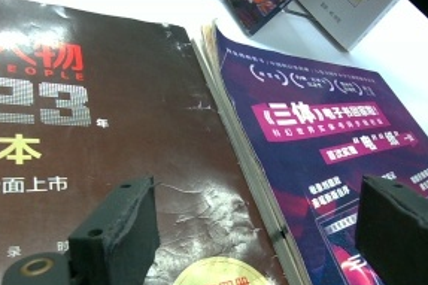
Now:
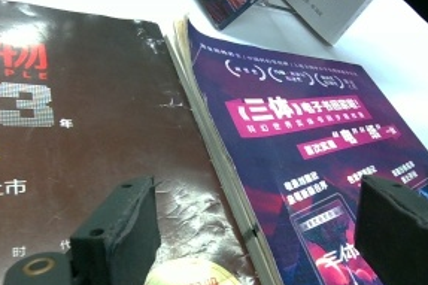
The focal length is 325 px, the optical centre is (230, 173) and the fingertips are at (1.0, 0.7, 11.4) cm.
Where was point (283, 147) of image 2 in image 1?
[306, 151]
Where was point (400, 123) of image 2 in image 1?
[417, 130]
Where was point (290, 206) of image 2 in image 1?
[315, 209]
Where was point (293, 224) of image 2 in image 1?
[318, 227]
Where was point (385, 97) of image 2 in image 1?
[402, 104]
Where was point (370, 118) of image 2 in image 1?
[388, 125]
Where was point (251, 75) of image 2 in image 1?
[274, 80]
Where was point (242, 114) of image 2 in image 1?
[267, 118]
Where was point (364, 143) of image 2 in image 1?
[384, 150]
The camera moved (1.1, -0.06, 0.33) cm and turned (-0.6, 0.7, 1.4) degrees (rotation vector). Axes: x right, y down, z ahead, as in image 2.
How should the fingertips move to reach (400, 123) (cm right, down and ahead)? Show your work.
Match in image 1: (417, 130)
Lens distortion: small, but the parallax is too slight for a reliable depth
Depth by eye ≈ 25.0 cm
Right of the camera = (x - centre x) · depth / focal length = (400 - 230) · 25.0 / 325 = 13.1 cm
Down from the camera = (y - centre y) · depth / focal length = (123 - 173) · 25.0 / 325 = -3.8 cm
From the fingertips = (right, down, depth) - fingertips = (13.1, -3.8, 25.0) - (1.0, 0.7, 11.4) = (12.1, -4.5, 13.6) cm
Between the fingers? no
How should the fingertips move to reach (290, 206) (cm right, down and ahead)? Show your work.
Match in image 1: (315, 209)
Lens distortion: small
Without the rotation = (315, 209) rotated by (0.6, -0.7, -1.4) degrees = (311, 203)
Shift in x = 311 - 290 = 21 px
Pixels from centre = 311 - 230 = 81 px
Depth = (focal length · move right - pixels from centre · move ahead) / shift = (325 · 1.1 - 81 · 0.33) / 21 = (357.5 - 26.73) / 21 = 330.77 / 21 = 15.8 cm
Right of the camera = (x - centre x) · depth / focal length = (290 - 230) · 15.8 / 325 = 2.9 cm
Down from the camera = (y - centre y) · depth / focal length = (206 - 173) · 15.8 / 325 = 1.6 cm
From the fingertips = (right, down, depth) - fingertips = (2.9, 1.6, 15.8) - (1.0, 0.7, 11.4) = (1.9, 0.9, 4.4) cm
Between the fingers? no
